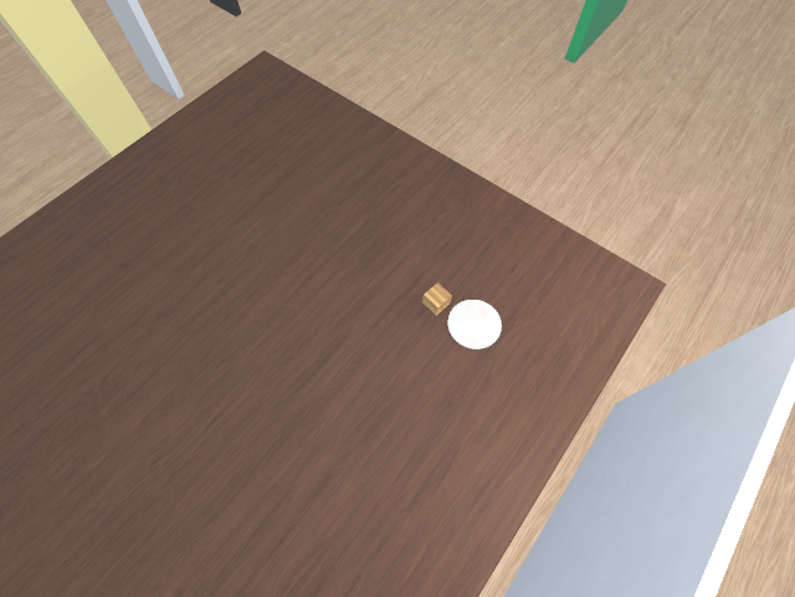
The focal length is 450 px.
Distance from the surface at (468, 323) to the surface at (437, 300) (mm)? 78 millimetres.
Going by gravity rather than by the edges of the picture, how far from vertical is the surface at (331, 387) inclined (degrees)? 90 deg.
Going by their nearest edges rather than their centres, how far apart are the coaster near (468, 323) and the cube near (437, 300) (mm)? 11 millimetres.
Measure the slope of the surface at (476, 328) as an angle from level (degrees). 0 deg.
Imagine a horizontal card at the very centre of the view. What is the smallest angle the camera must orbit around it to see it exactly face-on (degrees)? 26 deg.
